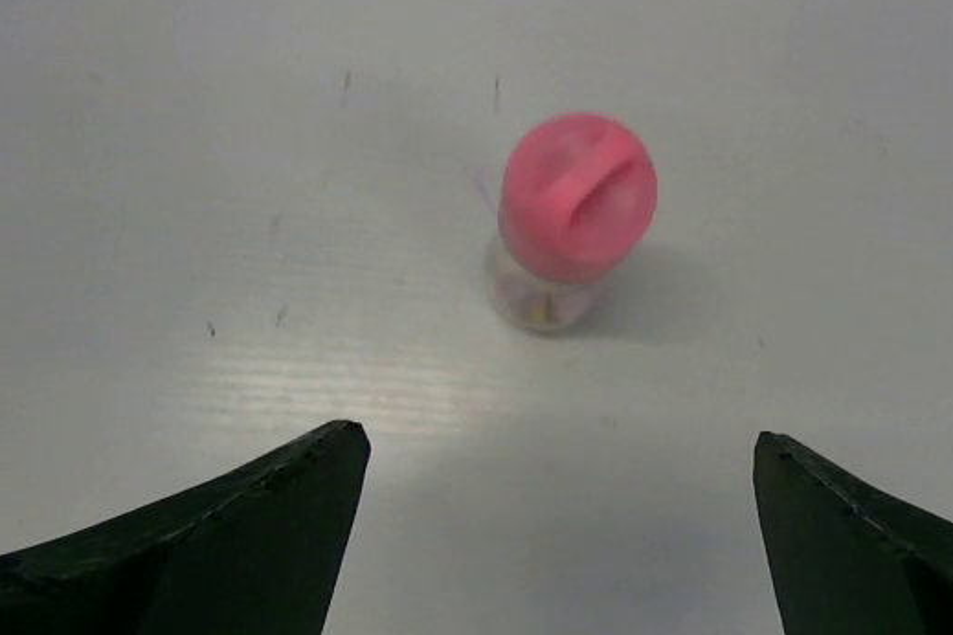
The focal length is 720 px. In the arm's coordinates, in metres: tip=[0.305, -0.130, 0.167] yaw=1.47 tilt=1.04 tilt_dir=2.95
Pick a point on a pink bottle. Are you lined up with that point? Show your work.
Pink bottle: at (577, 206)
Where the gripper would land if it went straight down: (508, 460)
Gap right in the image ~ 0.008 m
Gap up in the image ~ 0.060 m
Image right, in the arm's axes = (cos(yaw), sin(yaw)) = (cos(1.47), sin(1.47)) = (0.101, 0.995)
Image up, in the arm's axes = (-sin(yaw), cos(yaw)) = (-0.995, 0.101)
Move = gap right * image right + gap up * image up = 0.008 * (0.101, 0.995) + 0.060 * (-0.995, 0.101) = (-0.059, 0.014) m
Target = tip + move = (0.305, -0.130) + (-0.059, 0.014) = (0.246, -0.116) m
Length of the move = sqrt((-0.059)**2 + 0.014**2) = 0.061 m
Lined up (within 0.02 m)? 0.061 >= 0.02, so no
